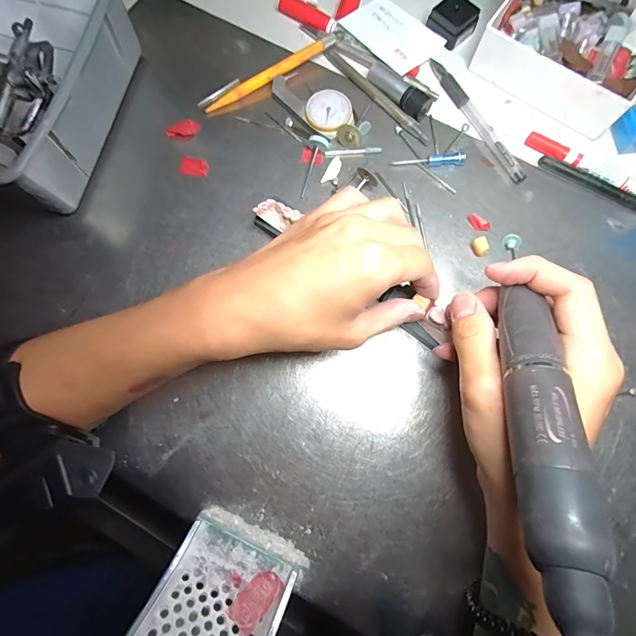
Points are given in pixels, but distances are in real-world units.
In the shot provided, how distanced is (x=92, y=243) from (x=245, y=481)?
216 mm

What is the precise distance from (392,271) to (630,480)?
0.230m

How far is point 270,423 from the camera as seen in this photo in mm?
261

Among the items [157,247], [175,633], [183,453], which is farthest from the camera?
[157,247]

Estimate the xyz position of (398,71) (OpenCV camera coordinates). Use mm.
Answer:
(68, -209, 317)

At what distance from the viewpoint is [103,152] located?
308 mm

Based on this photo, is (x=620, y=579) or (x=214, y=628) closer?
(x=214, y=628)

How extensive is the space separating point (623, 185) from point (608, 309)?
0.341 feet

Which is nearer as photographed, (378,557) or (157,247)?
(378,557)

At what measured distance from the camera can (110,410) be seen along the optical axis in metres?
0.223

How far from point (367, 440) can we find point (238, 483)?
0.305 ft

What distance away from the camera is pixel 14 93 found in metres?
0.251

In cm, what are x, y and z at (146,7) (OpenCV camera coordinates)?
(-15.7, -28.4, 34.1)

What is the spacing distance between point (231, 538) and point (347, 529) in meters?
0.076

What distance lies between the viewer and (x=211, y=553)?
0.239m

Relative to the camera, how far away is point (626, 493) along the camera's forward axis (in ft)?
0.822

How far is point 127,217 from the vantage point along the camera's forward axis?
11.96 inches

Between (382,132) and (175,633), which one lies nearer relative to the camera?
(175,633)

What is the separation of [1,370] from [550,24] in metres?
0.457

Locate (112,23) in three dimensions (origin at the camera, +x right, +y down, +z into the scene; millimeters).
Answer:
(-150, -214, 271)

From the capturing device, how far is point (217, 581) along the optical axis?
0.230 m

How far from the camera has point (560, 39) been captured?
0.303 metres

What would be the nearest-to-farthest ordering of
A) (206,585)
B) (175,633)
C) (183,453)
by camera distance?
(175,633) → (206,585) → (183,453)
